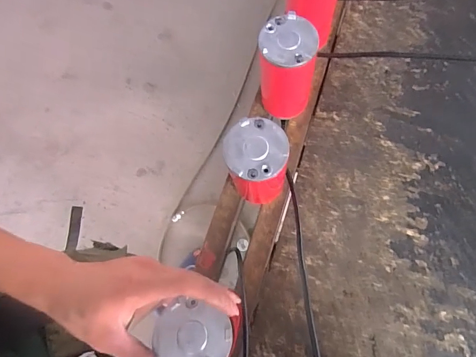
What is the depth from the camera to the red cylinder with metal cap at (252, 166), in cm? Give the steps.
Edges: (257, 117), (257, 204)
True span parallel to the image plane: about 12.1 cm
Span in pixels = 204 - 117 = 87 px
Focal length: about 340 px
Distance from the camera = focal length * true span / span in pixels = 340 * 12.1 / 87 = 47.3 cm
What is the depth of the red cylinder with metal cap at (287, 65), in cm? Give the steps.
Edges: (288, 11), (287, 119)
True span parallel to the image plane: about 16.1 cm
Span in pixels = sqrt((288 - 287)^2 + (119 - 11)^2) = 108 px
Distance from the camera = focal length * true span / span in pixels = 340 * 16.1 / 108 = 50.7 cm
